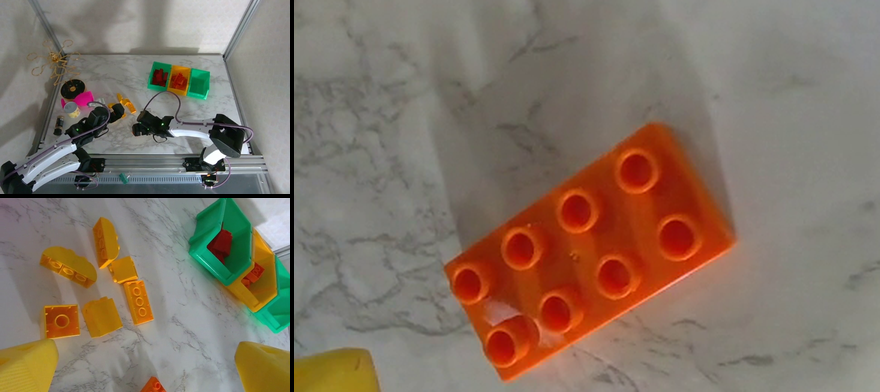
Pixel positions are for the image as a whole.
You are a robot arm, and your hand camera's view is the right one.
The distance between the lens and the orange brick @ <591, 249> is 128 mm.
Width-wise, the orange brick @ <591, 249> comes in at 30 mm.
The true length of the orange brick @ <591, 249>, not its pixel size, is 63 mm.
